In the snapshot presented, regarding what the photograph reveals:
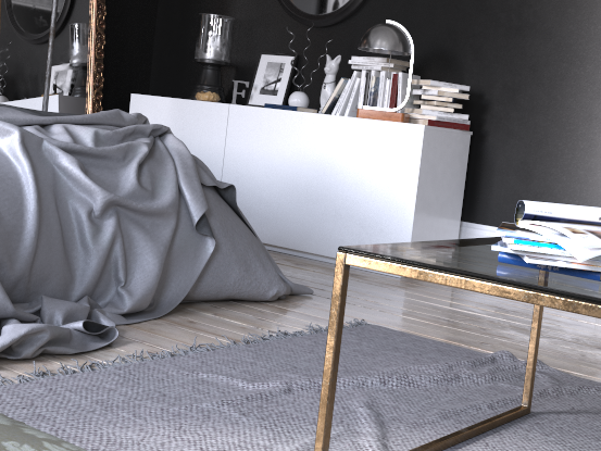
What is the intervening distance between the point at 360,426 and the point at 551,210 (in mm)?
930

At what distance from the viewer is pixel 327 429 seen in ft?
6.87

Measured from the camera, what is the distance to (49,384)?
2.79 m

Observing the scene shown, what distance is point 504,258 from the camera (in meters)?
2.04

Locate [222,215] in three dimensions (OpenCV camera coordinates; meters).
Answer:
(-0.34, -0.04, 4.28)

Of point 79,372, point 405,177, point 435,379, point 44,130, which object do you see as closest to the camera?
point 79,372

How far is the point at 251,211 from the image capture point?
612 centimetres

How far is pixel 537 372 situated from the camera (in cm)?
349

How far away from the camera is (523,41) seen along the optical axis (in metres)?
5.64

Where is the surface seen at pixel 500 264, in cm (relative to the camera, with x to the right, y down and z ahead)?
(43, 8, 204)

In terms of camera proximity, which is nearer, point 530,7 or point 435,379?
point 435,379

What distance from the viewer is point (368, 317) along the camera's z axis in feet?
13.9

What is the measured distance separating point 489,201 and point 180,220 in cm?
241

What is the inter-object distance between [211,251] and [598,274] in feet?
7.82

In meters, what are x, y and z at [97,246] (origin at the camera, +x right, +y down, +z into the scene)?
(-0.76, 0.08, 3.68)

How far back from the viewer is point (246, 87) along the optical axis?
7.00 meters

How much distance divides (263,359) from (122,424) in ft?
2.85

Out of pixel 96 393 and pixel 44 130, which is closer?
pixel 96 393

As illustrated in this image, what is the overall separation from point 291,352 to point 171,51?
4.50m

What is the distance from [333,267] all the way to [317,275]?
0.35m

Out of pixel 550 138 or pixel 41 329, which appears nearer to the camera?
pixel 41 329

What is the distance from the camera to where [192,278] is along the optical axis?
402 centimetres

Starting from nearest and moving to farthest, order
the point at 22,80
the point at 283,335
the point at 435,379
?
1. the point at 435,379
2. the point at 283,335
3. the point at 22,80
